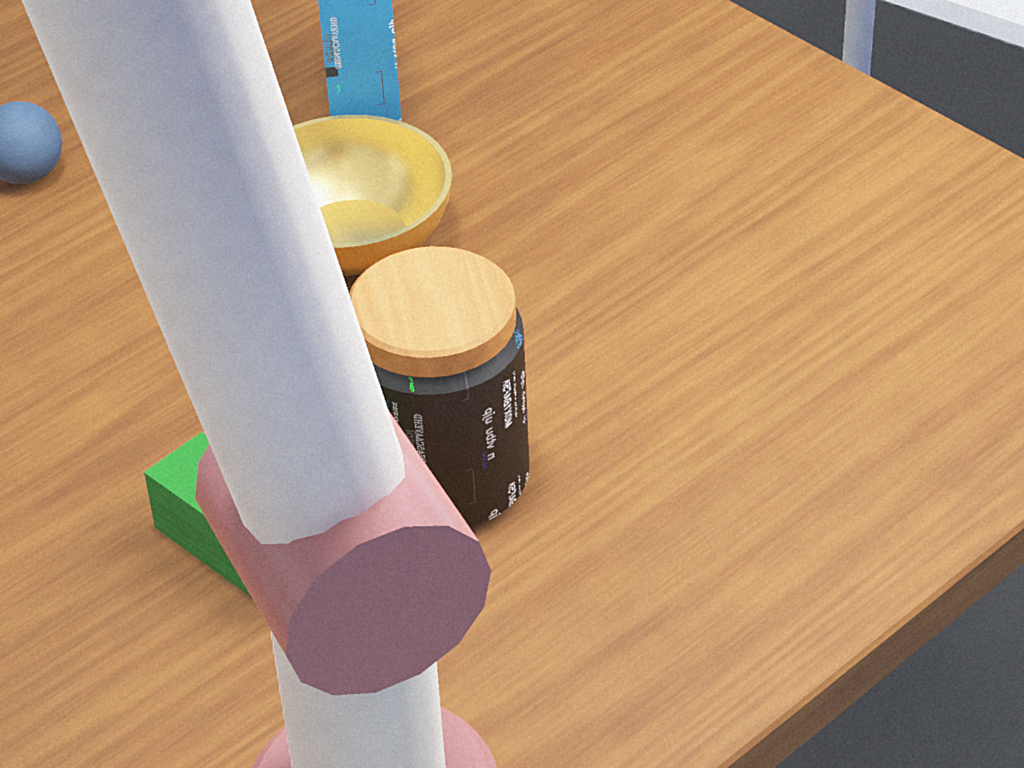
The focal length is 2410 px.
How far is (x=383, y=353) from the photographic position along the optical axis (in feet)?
3.28

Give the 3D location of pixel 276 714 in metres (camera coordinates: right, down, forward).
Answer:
(-0.097, 0.136, 0.993)

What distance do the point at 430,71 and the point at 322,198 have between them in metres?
0.13

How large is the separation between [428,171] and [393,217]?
0.098 ft

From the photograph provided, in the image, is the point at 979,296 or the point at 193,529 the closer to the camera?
the point at 193,529

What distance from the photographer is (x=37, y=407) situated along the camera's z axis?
44.66 inches

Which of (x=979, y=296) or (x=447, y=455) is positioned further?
(x=979, y=296)

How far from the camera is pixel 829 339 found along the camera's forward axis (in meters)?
1.15

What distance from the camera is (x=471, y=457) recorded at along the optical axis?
3.384ft

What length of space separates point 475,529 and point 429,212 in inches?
7.11

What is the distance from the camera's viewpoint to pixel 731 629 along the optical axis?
1.02 m

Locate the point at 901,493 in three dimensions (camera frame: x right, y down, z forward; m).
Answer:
(0.173, 0.049, 1.073)

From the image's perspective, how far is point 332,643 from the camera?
795 millimetres

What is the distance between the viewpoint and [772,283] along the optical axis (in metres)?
1.18

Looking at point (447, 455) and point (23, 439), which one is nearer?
point (447, 455)

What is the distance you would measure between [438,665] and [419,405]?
0.11 metres

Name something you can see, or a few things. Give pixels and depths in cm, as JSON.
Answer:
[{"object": "jar", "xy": [451, 370], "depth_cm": 99.9}, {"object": "bowl", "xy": [374, 185], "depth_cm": 123.4}]

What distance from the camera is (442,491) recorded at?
0.81 m
